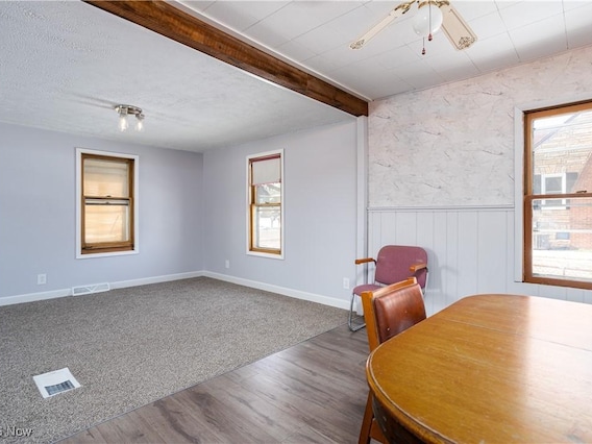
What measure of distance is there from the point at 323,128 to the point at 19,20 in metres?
2.99

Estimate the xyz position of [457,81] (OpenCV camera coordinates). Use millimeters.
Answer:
(1515, -1317, 3003)

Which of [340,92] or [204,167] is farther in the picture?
[204,167]

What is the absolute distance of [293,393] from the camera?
6.90 ft

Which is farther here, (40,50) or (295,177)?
(295,177)

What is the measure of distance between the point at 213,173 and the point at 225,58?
3.83 metres

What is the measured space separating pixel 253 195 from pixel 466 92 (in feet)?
11.0

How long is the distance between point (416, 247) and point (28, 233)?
485 centimetres

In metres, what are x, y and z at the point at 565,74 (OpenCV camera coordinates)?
(2.10, -1.15, 2.46)

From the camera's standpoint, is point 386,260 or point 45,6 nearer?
point 45,6

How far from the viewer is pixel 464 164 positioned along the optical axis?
2978 millimetres

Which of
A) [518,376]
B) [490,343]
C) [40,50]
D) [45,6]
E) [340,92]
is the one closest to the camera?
[518,376]

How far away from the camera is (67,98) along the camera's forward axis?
3357 mm

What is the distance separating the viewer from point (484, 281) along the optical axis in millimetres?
2885

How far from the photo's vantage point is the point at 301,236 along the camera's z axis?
4504mm

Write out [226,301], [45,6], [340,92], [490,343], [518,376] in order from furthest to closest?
[226,301], [340,92], [45,6], [490,343], [518,376]

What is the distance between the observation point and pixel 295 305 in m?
4.13

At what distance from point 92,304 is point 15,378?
78.3 inches

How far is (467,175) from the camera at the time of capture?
2.97 metres

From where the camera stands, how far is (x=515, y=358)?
967mm

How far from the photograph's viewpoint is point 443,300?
3.14 meters

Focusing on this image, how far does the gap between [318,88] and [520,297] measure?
232 centimetres

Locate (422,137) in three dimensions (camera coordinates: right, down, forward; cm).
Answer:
(128, -86, 324)
